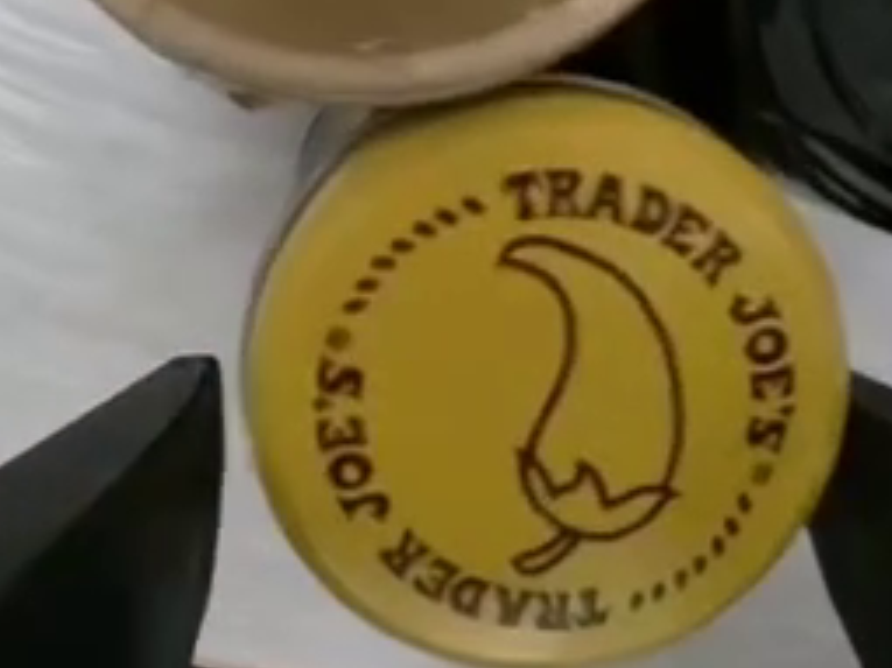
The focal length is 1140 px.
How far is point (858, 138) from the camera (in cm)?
8.8
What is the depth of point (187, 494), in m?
0.091
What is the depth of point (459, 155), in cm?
8.7
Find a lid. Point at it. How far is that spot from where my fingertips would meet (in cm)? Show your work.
Where the fingertips would meet: pixel (520, 404), depth: about 10.9 cm
Lid: pixel (550, 375), depth: about 9.1 cm
Forward = object depth - fingertip depth = 9.1 - 10.9 = -1.8 cm
Right of the fingertips: about 0.1 cm
Down from the fingertips: about -0.5 cm
Total distance = sqrt(forward^2 + right^2 + down^2) = sqrt((-1.8)^2 + 0.1^2 + (-0.5)^2) = 1.9 cm
